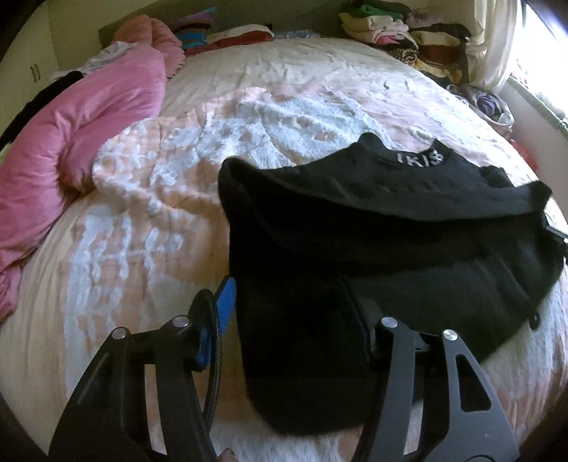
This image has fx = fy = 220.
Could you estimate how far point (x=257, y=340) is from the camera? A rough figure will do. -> 5 inches
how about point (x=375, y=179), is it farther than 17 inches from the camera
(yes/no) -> no
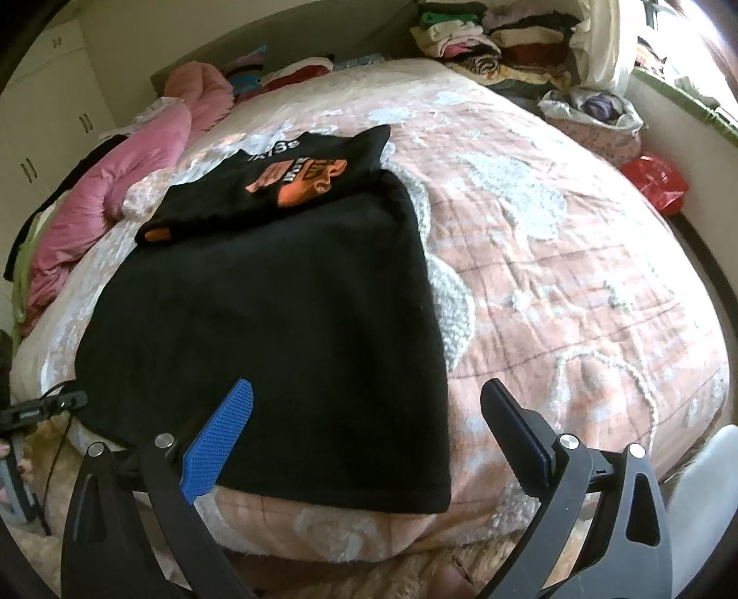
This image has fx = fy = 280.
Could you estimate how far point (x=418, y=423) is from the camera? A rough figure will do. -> 5 inches
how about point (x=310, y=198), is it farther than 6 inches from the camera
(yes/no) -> yes
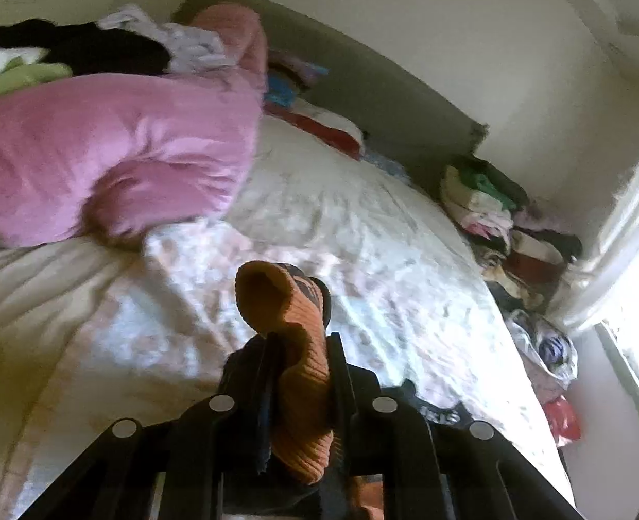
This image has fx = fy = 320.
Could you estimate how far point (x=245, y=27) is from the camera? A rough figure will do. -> 49 inches
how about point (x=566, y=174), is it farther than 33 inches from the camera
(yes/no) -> yes
